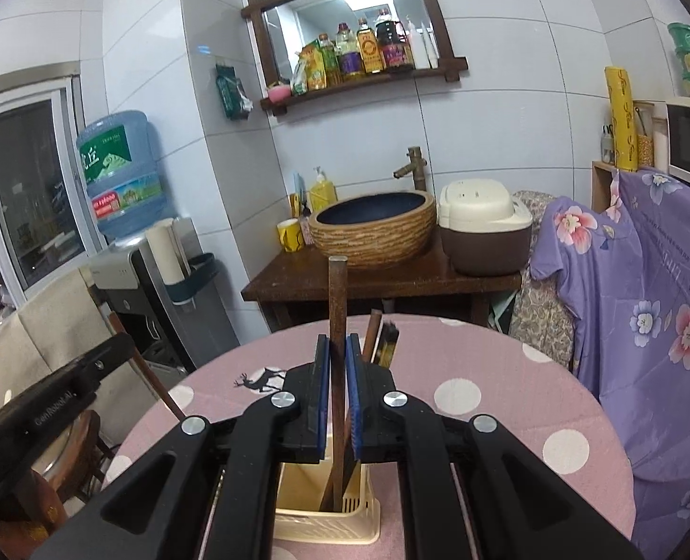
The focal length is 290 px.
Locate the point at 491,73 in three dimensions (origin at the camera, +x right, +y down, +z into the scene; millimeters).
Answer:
(523, -715, 729)

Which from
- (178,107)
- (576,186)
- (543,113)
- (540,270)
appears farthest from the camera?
(576,186)

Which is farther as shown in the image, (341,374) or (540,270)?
(540,270)

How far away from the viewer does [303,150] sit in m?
1.051

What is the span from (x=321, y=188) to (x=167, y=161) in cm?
57.1

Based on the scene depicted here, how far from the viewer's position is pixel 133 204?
659 millimetres

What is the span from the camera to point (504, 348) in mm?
433

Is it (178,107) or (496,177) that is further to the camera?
(496,177)

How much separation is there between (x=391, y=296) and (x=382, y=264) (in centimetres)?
9.2

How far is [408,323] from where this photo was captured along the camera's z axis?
0.562m

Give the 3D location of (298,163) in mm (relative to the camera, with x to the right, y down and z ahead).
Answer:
(-185, -464, 1081)

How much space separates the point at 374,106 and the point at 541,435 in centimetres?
105.2

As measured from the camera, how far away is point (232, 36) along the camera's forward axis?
745 millimetres

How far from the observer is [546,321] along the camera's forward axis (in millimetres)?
612

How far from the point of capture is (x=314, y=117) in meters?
0.979

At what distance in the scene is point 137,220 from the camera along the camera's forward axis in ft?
2.274

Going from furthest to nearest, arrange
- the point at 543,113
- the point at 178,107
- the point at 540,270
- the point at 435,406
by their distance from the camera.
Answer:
the point at 543,113, the point at 178,107, the point at 540,270, the point at 435,406

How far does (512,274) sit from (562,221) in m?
0.194

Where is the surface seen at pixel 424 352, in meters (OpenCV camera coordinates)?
(0.137, 0.126, 0.478)

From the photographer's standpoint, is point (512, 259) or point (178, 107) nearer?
point (512, 259)

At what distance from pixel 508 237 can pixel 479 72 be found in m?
0.669

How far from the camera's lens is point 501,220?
542 mm

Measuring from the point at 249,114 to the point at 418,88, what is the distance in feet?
2.024
